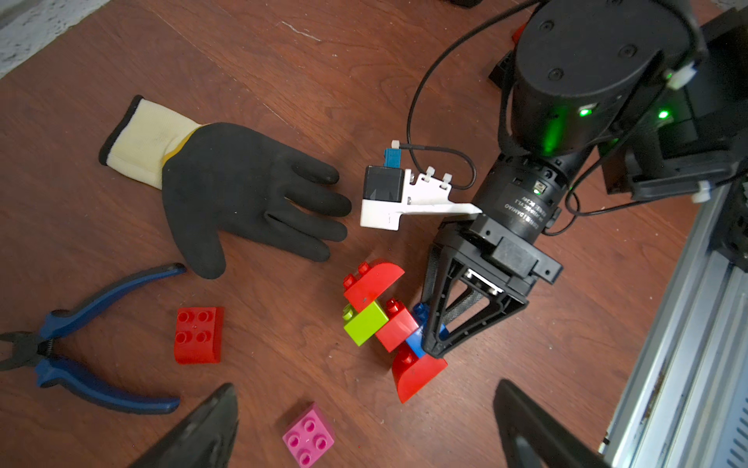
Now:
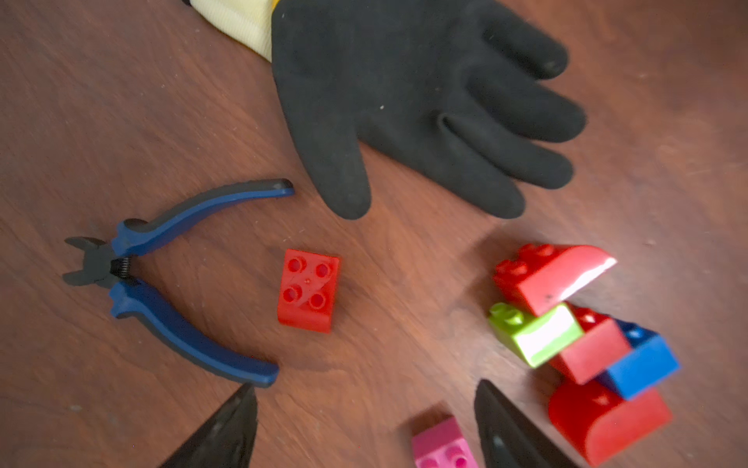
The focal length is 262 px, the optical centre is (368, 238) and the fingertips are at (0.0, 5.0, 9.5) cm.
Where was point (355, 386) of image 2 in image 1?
[241, 399]
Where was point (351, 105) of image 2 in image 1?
[212, 214]
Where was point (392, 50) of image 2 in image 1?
[237, 181]
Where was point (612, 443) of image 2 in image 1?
[413, 386]
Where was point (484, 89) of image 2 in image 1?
[295, 195]
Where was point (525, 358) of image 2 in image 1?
[355, 342]
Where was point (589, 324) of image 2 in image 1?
[394, 312]
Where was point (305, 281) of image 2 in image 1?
[193, 327]
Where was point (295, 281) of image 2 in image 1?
[185, 328]
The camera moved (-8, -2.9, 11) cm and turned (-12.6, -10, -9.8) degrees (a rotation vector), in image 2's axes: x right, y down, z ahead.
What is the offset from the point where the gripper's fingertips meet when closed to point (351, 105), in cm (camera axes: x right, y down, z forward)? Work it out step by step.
Match in image 1: (212, 214)
Lens distortion: small
With the camera's turn undone = (212, 214) rotated by (12.6, 10, 9.8) degrees = (273, 136)
Parallax in x = 273 - 351 = -78 px
Pixels from centre = 273 - 368 = -95 px
Depth = (focal length * move right - pixels from centre * move ahead) / parallax = (262 * (-8) - (-95) * 11) / (-78) = (-2096 - (-1045)) / (-78) = -1051 / (-78) = 13.5 cm
Right of the camera: about -0.9 cm
Down from the camera: about -6.5 cm
From the fingertips = (right, down, depth) - fingertips = (-0.9, -6.5, 13.5) - (0.0, 5.0, 9.5) = (-0.9, -11.5, 4.0) cm
If I closed now, would that point be between the fingertips? no
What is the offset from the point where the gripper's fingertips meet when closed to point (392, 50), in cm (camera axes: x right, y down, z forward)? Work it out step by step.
Match in image 1: (237, 181)
Lens distortion: small
With the camera's turn undone = (237, 181) rotated by (12.6, 10, 9.8) degrees = (298, 104)
Parallax in x = 298 - 392 = -94 px
Pixels from centre = 298 - 368 = -70 px
Depth = (focal length * move right - pixels from centre * move ahead) / parallax = (262 * (-8) - (-70) * 11) / (-94) = (-2096 - (-770)) / (-94) = -1326 / (-94) = 14.1 cm
Right of the camera: about 1.3 cm
Down from the camera: about -9.5 cm
From the fingertips = (right, down, depth) - fingertips = (1.3, -9.5, 14.1) - (0.0, 5.0, 9.5) = (1.3, -14.5, 4.6) cm
If I closed now, would that point be between the fingertips? no
